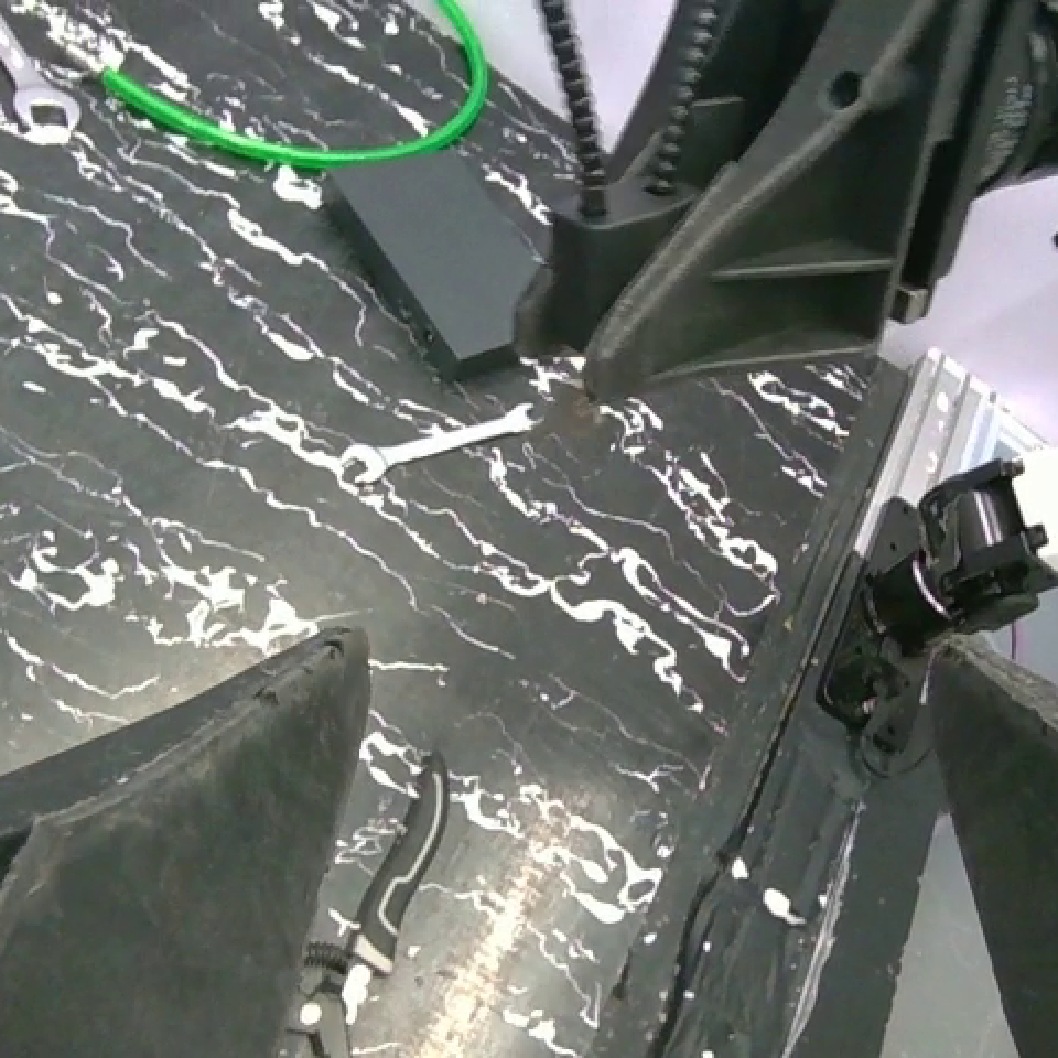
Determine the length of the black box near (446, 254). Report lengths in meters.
It's about 0.162m long.
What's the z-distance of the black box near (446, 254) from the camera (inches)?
The depth is 24.4in.
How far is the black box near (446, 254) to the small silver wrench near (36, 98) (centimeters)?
About 25.2cm apart.
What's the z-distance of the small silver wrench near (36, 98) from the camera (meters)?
Its depth is about 0.560m.
